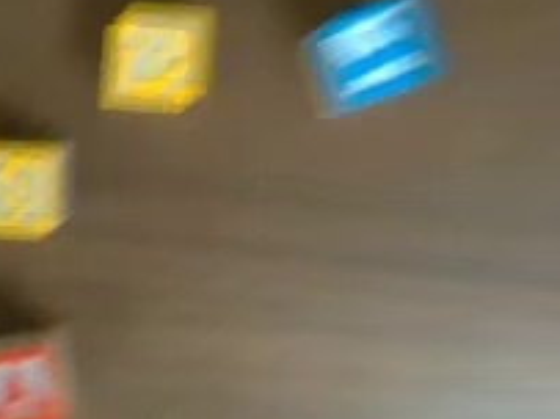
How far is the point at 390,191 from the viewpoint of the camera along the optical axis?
357 millimetres

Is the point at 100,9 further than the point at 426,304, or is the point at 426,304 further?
the point at 426,304

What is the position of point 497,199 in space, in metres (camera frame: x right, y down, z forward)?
(0.080, -0.004, 0.362)

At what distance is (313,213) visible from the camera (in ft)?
1.163

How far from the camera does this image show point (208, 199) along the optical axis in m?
0.350

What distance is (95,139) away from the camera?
1.123 ft

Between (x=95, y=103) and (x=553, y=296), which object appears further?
(x=553, y=296)

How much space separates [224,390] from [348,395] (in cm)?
4.9

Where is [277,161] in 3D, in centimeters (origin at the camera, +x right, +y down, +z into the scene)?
(-0.3, -1.9, 35.1)

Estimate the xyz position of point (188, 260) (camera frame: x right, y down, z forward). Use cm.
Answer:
(-3.7, 2.0, 35.1)

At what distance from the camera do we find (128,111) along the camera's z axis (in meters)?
0.343

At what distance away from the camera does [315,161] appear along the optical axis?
35.3 centimetres

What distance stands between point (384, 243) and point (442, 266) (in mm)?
24

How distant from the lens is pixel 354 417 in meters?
0.365

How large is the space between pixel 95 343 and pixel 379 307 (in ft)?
0.368

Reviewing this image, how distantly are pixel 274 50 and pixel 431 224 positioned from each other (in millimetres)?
90

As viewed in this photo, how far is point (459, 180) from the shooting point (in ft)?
1.178

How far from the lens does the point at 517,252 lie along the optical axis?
1.196ft

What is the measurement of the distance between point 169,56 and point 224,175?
0.187 feet

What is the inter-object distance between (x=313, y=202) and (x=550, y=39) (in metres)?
0.106
